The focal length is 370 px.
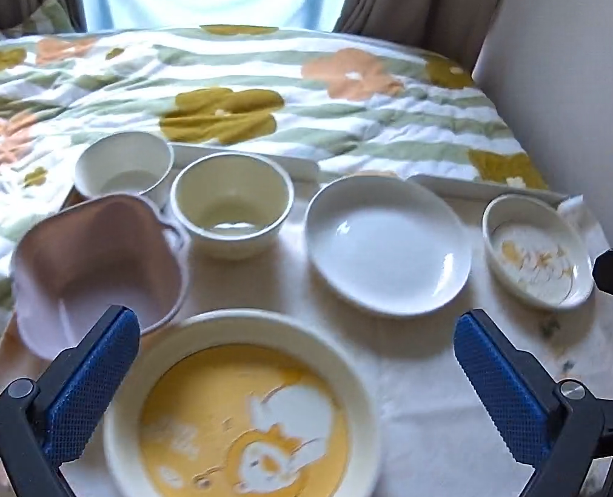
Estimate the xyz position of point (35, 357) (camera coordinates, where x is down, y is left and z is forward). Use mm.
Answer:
(103, 236, 254)

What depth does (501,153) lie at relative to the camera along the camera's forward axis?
2.715ft

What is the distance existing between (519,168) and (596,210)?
9.62 inches

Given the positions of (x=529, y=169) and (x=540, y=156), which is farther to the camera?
(x=540, y=156)

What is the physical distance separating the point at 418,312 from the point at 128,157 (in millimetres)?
338

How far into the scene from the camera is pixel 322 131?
0.77 meters

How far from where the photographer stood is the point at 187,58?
90.6cm

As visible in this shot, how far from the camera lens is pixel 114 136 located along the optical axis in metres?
0.36

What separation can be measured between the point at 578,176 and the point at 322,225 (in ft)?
2.71

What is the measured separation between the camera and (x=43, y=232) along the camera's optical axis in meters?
0.27

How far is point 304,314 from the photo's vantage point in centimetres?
32.2

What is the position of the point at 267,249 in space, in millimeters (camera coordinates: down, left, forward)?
(1, 37, 359)

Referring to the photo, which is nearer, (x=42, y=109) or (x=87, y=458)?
(x=87, y=458)

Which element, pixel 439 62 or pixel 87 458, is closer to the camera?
pixel 87 458

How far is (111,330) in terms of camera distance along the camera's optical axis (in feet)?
0.31

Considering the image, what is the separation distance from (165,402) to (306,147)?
0.58 m

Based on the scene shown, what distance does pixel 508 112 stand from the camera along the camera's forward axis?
1094 mm

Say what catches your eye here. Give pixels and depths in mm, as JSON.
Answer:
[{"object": "yellow cartoon plate", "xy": [242, 445], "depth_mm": 243}, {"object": "cream bowl", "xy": [232, 204], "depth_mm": 372}, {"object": "flowered quilt", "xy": [202, 100], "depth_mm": 795}, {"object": "white bowl", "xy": [124, 169], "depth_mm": 367}, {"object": "tilted pink bowl", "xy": [99, 269], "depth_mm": 317}, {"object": "white-clothed table", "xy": [426, 414], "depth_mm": 275}]
